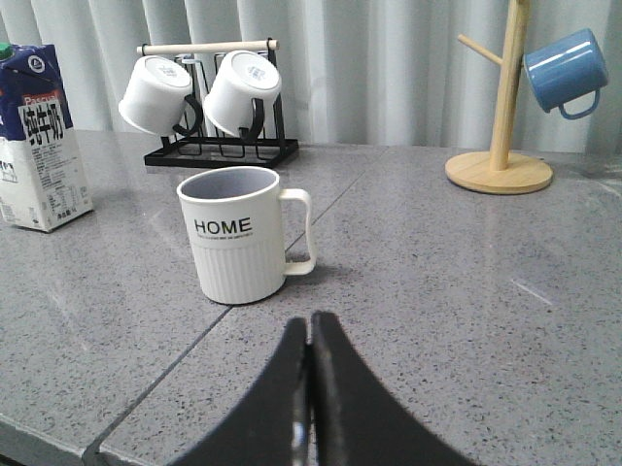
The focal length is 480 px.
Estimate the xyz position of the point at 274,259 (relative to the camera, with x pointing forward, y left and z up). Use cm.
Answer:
(39.5, 2.8, -3.1)

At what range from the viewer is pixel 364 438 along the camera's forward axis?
0.07 metres

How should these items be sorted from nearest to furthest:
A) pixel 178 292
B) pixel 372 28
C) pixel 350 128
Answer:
pixel 178 292
pixel 372 28
pixel 350 128

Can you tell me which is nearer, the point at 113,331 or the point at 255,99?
the point at 113,331

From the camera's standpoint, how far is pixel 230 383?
0.32 m

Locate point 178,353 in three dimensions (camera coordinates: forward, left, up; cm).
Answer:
(34.9, 9.4, -9.6)

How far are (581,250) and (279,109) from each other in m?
0.45

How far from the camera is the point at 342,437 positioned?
0.219 feet

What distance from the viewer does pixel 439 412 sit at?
28.5 cm

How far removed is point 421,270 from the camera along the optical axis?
43.0 centimetres

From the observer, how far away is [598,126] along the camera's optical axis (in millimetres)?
679

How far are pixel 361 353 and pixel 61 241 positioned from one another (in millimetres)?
375

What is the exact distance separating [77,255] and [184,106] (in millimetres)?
306

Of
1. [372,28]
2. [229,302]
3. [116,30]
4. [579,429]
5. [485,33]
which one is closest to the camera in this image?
[579,429]

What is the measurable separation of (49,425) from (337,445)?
0.977 ft

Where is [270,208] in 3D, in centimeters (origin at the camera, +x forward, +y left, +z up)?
(37.5, 2.9, 1.1)

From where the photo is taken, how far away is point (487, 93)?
2.276ft

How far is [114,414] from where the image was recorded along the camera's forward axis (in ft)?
0.99

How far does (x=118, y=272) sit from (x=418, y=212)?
32.3 centimetres

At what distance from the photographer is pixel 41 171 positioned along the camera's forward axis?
0.54 metres

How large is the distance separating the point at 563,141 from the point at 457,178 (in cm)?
22.1

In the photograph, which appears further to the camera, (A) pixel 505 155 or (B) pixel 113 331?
(A) pixel 505 155

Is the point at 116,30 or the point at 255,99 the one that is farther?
the point at 116,30
